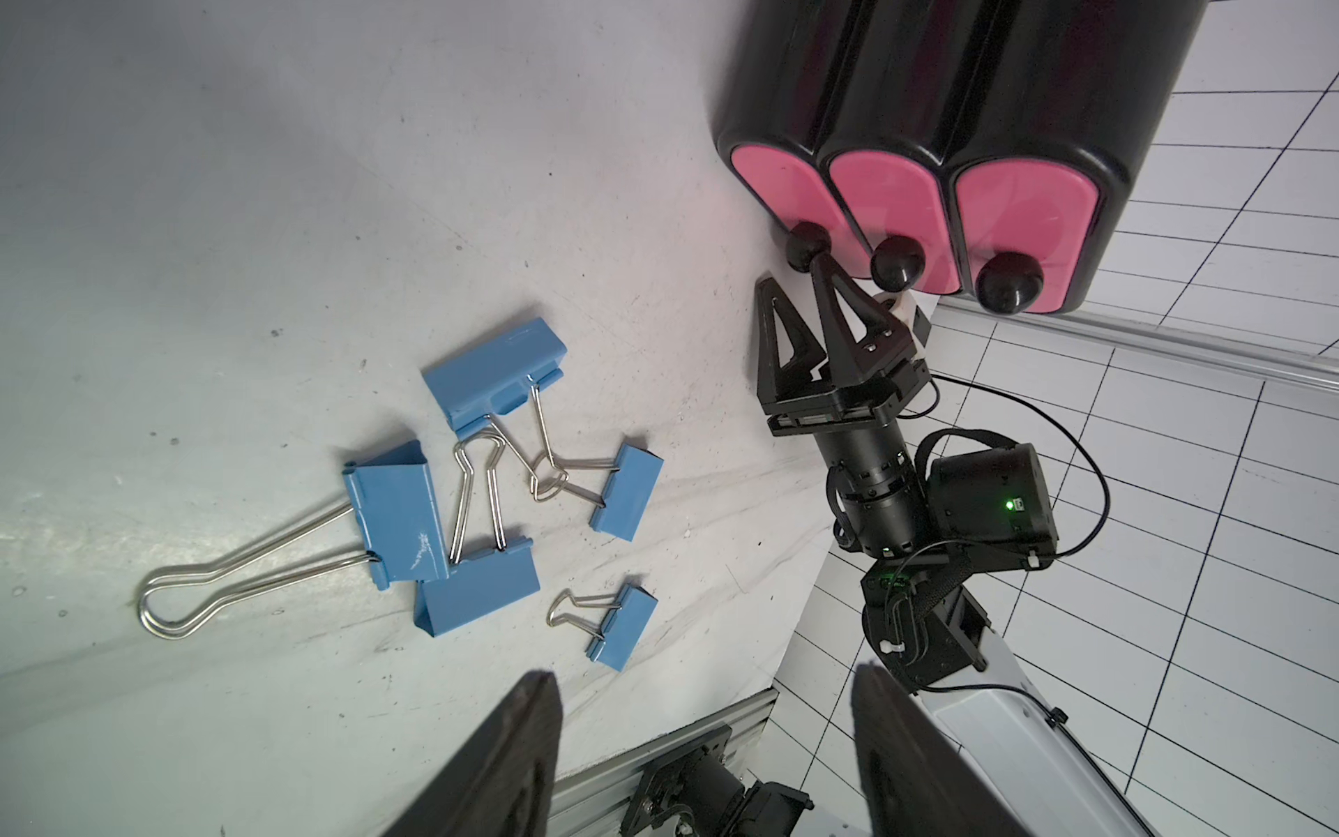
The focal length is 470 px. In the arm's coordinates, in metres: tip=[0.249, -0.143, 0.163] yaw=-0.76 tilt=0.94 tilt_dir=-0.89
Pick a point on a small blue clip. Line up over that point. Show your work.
Small blue clip: at (481, 381)
Going straight down, the gripper lands at: (364, 431)
Error right in the image ≈ 0.040 m
Error up in the image ≈ 0.005 m
Image right, in the arm's axes = (cos(yaw), sin(yaw)) = (cos(-0.76), sin(-0.76)) = (0.725, -0.689)
Image up, in the arm's axes = (-sin(yaw), cos(yaw)) = (0.689, 0.725)
Move = error right · image right + error up · image up = 0.040 · (0.725, -0.689) + 0.005 · (0.689, 0.725) = (0.032, -0.024) m
Goal = tip + move = (0.249, -0.143) + (0.032, -0.024) = (0.281, -0.167) m
Distance to move = √(0.032² + (-0.024)²) = 0.040 m
Lined up already (within 0.02 m)? 0.040 ≥ 0.02, so no
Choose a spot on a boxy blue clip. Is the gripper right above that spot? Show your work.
Boxy blue clip: at (630, 612)
Going straight down, the gripper lands at: (364, 431)
Error right in the image ≈ 0.103 m
Error up in the image ≈ -0.194 m
Image right, in the arm's axes = (cos(yaw), sin(yaw)) = (cos(-0.76), sin(-0.76)) = (0.725, -0.689)
Image up, in the arm's axes = (-sin(yaw), cos(yaw)) = (0.689, 0.725)
Move = error right · image right + error up · image up = 0.103 · (0.725, -0.689) + (-0.194) · (0.689, 0.725) = (-0.059, -0.212) m
Goal = tip + move = (0.249, -0.143) + (-0.059, -0.212) = (0.190, -0.355) m
Distance to move = √((-0.059)² + (-0.212)²) = 0.220 m
Lined up (within 0.02 m)? 0.220 ≥ 0.02, so no
